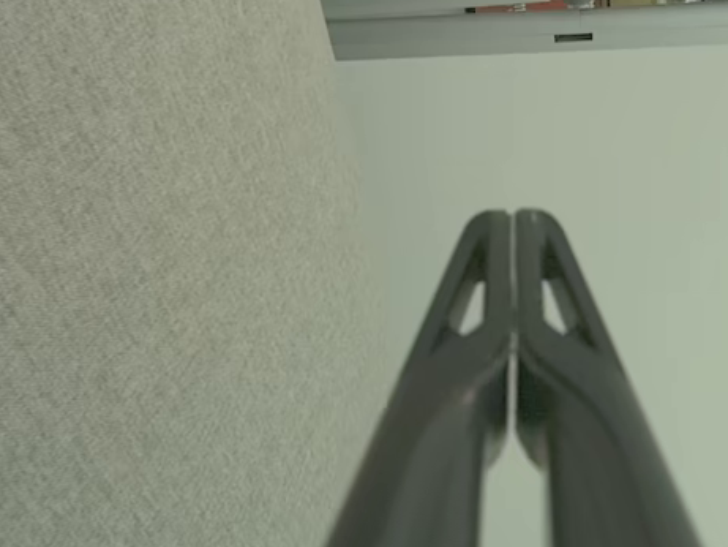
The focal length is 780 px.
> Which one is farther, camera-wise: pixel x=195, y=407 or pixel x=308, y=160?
That would be pixel x=308, y=160.
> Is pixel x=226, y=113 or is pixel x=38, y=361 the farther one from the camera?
pixel x=226, y=113
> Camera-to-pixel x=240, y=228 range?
It's about 11.8 in away.
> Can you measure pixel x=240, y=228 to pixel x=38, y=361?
Best guess: 4.2 in.
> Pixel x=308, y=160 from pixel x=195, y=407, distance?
Estimated: 5.4 in.
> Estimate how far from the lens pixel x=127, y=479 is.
Depth: 9.5 in.
